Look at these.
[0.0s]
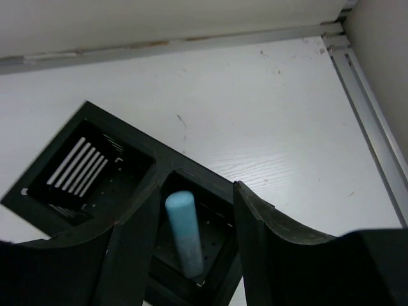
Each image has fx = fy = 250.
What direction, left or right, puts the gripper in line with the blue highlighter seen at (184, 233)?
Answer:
Left, no doubt.
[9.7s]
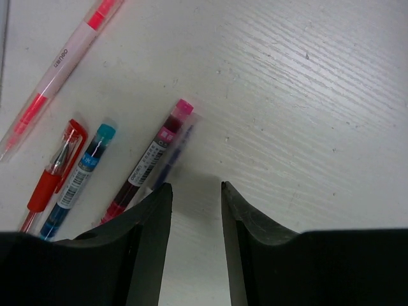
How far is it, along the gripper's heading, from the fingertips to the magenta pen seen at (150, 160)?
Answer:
Roughly 1.2 cm ahead of the tips.
